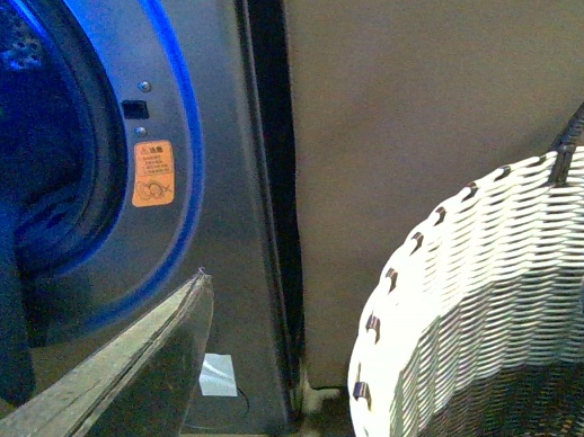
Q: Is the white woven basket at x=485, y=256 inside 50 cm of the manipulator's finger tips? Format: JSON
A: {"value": true}
